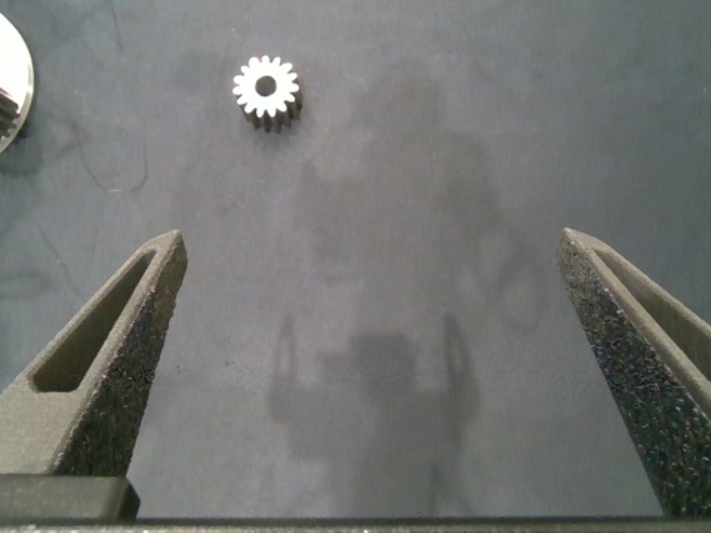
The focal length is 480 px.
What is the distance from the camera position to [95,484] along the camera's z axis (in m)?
0.06

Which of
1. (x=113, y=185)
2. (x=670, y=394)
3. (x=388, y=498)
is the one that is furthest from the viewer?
(x=113, y=185)

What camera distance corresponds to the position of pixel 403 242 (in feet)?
1.05

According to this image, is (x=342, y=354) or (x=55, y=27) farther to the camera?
(x=55, y=27)

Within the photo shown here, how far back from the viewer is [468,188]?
1.062ft

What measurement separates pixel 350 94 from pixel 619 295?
0.27 metres

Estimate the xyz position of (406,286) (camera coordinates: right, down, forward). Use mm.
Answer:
(33, 13, 316)

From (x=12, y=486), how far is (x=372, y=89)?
1.035ft

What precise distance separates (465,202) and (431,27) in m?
0.13

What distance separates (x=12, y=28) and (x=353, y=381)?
0.35m

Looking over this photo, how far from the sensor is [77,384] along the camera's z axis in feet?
0.28

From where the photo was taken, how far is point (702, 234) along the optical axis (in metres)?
0.32

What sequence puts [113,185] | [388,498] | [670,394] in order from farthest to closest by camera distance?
[113,185] > [388,498] > [670,394]

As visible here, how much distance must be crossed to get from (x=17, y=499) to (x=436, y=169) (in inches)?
11.75

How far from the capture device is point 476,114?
0.33 meters

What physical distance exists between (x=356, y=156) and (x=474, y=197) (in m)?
0.08

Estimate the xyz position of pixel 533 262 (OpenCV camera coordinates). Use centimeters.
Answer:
(11.5, -0.2, 31.8)

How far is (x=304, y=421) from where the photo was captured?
1.003ft

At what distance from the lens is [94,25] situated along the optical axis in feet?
1.11

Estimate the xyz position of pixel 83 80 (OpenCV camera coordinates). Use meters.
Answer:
(-0.196, -0.134, 0.333)

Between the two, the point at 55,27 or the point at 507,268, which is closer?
the point at 507,268

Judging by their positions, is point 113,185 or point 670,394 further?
point 113,185

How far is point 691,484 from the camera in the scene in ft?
0.27
